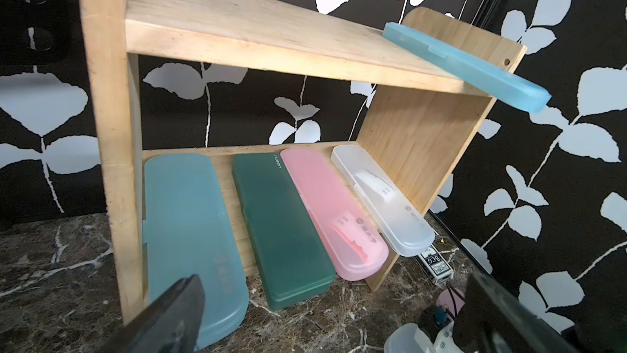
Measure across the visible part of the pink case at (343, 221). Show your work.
Actual size ≈ 21.2 cm
Endpoints: (306, 147), (370, 275)
Apparent size = √((370 − 306)² + (275 − 147)²) = 143 px
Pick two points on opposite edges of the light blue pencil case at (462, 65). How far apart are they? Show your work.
Actual size ≈ 21.0 cm
Endpoints: (384, 29), (545, 105)
Apparent size = √((545 − 384)² + (105 − 29)²) = 178 px
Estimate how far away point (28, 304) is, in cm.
36.0
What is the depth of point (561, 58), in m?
0.619
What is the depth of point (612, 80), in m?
0.549
